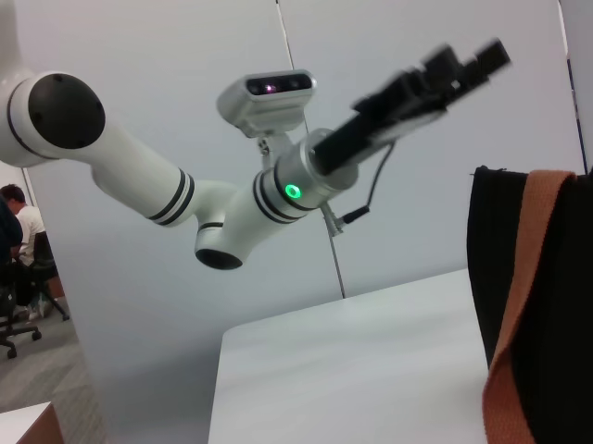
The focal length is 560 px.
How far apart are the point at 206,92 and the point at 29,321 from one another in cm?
409.3

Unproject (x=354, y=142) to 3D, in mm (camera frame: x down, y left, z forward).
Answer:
(-61, -39, 427)

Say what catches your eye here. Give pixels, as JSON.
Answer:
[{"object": "person", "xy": [19, 231]}]

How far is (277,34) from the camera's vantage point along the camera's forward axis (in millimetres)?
796

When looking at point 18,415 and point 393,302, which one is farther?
point 18,415

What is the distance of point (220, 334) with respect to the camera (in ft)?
2.769

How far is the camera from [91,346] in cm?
82.9

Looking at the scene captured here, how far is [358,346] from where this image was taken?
632mm

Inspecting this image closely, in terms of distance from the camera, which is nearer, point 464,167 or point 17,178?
point 464,167

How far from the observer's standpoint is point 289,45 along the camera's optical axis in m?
0.800

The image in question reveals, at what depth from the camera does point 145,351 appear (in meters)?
0.837

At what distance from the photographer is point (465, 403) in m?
0.459

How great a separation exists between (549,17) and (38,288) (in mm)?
4263

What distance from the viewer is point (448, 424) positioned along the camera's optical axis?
17.16 inches

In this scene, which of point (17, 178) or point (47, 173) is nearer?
point (47, 173)

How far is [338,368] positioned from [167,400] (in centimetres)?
37.8

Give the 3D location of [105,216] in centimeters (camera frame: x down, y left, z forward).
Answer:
(-0.9, 28.3, 80.6)

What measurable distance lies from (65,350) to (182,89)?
3052mm
